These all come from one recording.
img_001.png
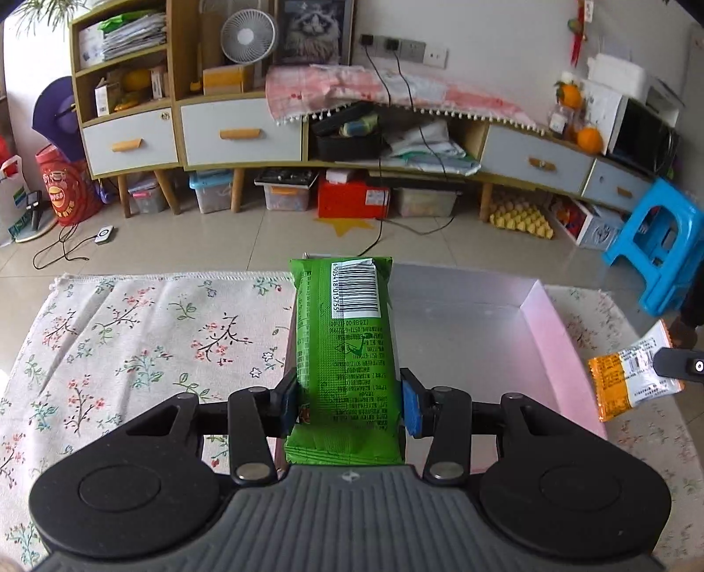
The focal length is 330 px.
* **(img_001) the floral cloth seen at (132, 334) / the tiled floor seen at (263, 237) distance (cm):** 71.1
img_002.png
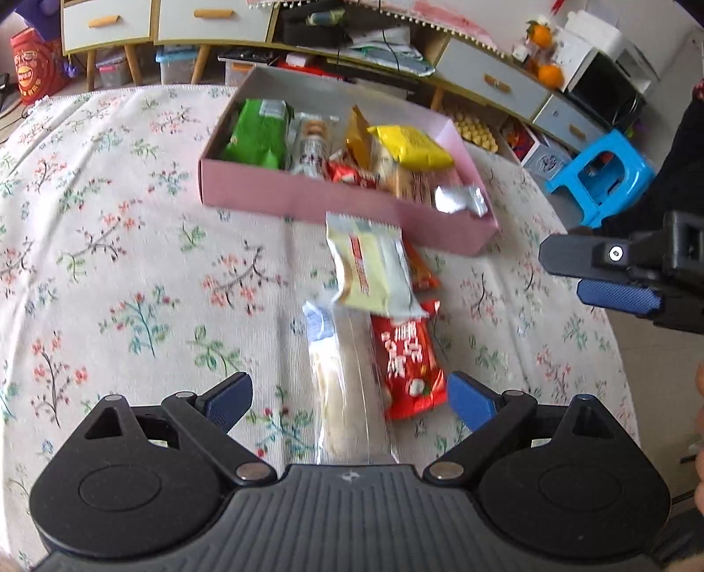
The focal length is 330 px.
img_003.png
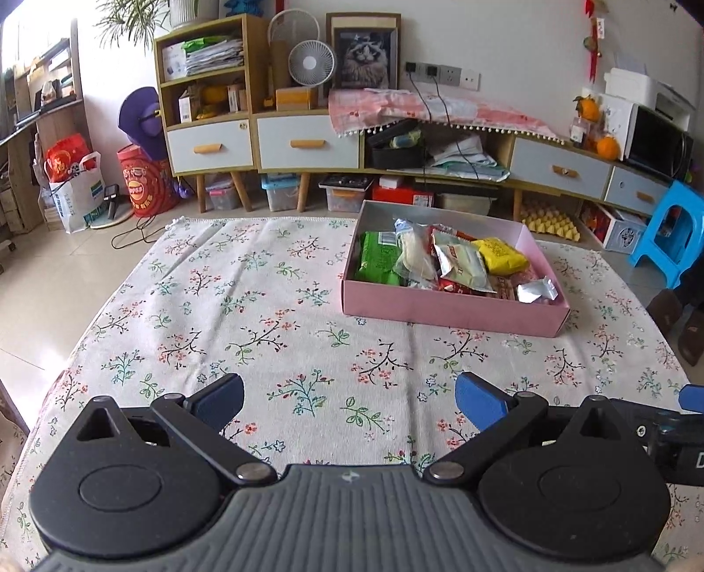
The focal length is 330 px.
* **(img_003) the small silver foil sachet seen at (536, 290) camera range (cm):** 31.7
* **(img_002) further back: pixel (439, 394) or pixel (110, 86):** pixel (110, 86)
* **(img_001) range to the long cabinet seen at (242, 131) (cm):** 79.9
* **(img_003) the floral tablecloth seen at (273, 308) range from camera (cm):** 34.7
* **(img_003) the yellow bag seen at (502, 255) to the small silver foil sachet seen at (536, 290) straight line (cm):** 5.8
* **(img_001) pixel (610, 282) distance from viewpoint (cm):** 95.1
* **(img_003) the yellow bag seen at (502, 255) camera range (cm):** 34.6
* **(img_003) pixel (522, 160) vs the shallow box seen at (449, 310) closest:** shallow box seen at (449, 310)
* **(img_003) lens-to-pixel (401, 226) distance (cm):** 38.3
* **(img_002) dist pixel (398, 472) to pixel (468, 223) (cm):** 23.5
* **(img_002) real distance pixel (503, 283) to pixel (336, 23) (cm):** 90.1
